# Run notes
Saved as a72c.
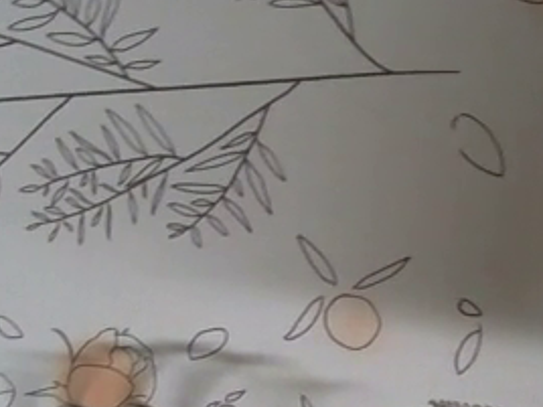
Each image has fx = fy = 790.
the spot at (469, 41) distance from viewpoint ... 11.7 centimetres
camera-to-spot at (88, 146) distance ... 13.8 centimetres
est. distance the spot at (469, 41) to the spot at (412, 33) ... 0.8 centimetres
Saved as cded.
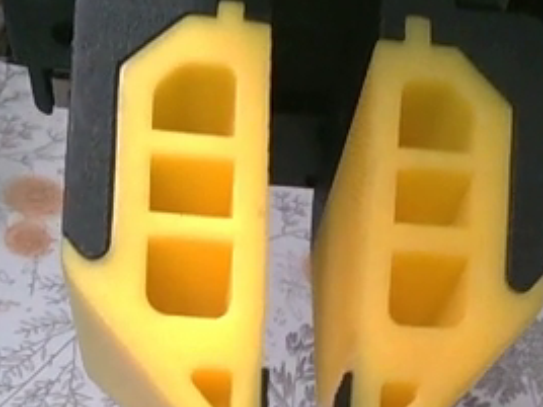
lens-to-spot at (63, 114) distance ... 59.2 centimetres
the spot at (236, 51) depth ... 11.0 centimetres
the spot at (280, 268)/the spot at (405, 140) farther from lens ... the spot at (280, 268)
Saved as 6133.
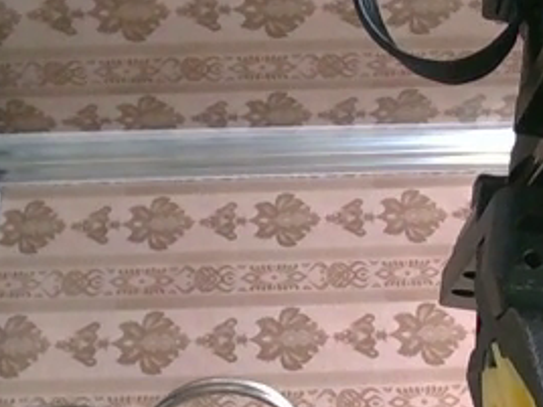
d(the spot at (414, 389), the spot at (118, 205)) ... 37.2 centimetres
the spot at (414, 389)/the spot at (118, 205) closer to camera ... the spot at (414, 389)
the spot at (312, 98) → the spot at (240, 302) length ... 22.7 centimetres
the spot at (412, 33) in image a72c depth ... 12.0 centimetres
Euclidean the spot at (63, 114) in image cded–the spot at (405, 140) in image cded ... 50.8 centimetres
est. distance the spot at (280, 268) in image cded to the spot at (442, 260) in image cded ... 43.8 centimetres
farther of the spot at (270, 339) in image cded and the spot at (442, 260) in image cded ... the spot at (270, 339) in image cded
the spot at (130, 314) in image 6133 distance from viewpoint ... 78.6 centimetres
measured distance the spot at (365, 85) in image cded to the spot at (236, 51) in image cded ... 1.9 centimetres
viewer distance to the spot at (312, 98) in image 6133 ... 84.0 centimetres
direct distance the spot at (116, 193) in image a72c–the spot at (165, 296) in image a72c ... 2.0 centimetres
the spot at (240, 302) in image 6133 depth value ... 79.2 centimetres
